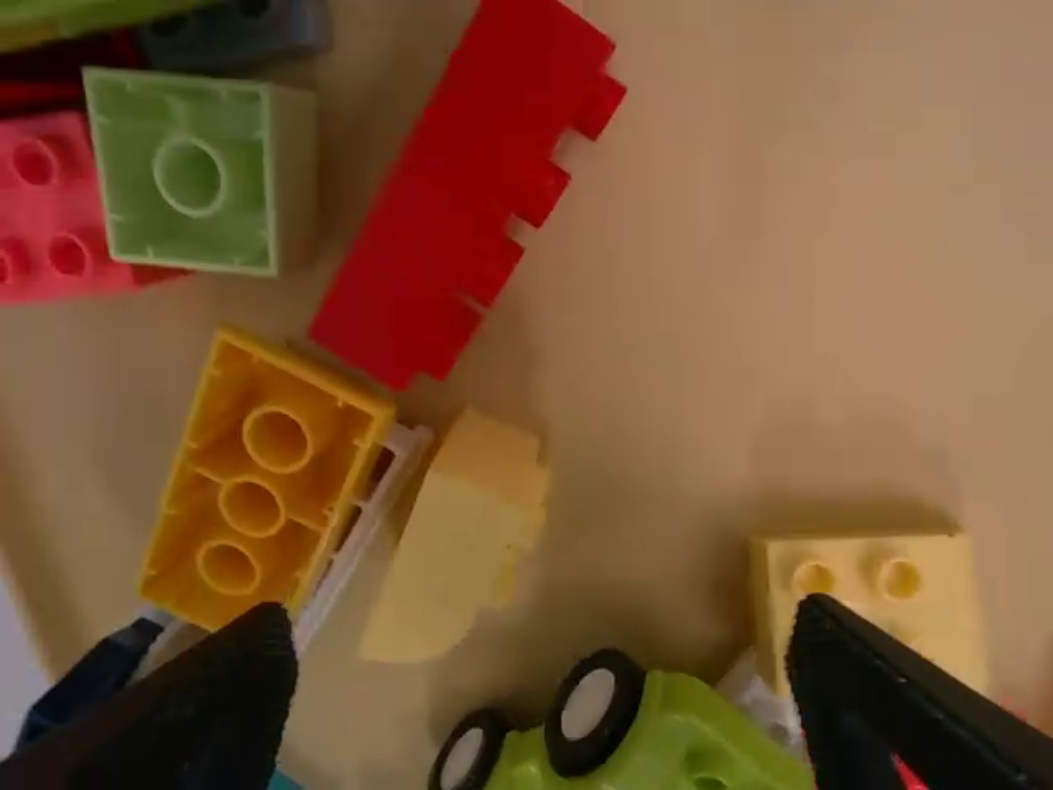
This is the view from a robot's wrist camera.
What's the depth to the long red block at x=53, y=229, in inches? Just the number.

4.8

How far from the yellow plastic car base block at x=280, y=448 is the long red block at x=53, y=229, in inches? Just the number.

2.4

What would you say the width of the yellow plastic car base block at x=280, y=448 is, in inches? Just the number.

1.3

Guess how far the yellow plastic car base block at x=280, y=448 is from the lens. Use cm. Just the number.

12.2

